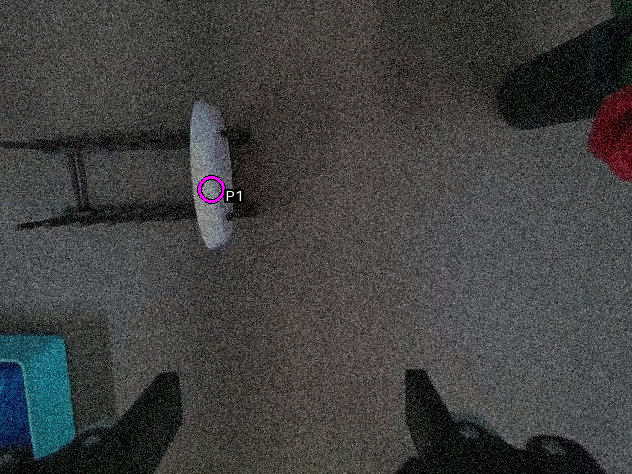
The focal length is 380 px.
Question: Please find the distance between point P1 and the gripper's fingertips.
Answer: approximately 11.9 in

